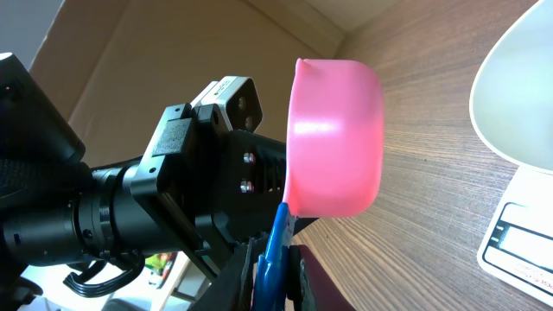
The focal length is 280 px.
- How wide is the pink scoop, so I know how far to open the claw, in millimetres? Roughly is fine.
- 37 mm
